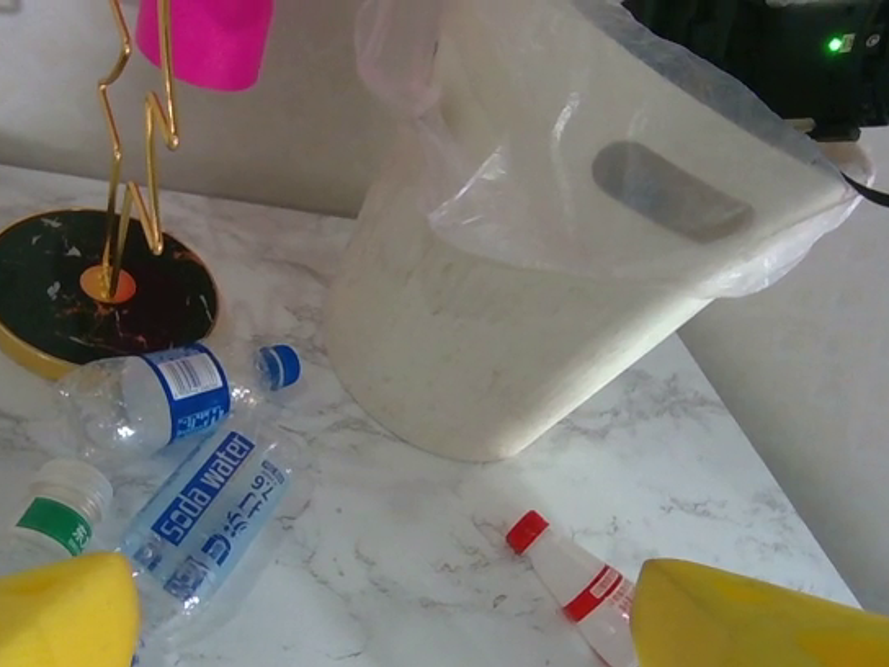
Question: If I push the blue-capped bottle near (x=160, y=398) from its right side, will it move away from the centre or toward the centre of the photo?
Answer: Away from the centre

Question: If a zoomed-in crop is centered on the red-capped bottle near (x=577, y=579) and I want it on the blue-capped bottle near (x=160, y=398) instead, which way do I slide the crop, right or left?
Answer: Left

Question: If a scanner read the photo column by column starting from the left, which would it reach first: the green-labelled bottle near (x=56, y=512) or the red-capped bottle near (x=577, y=579)?
Answer: The green-labelled bottle

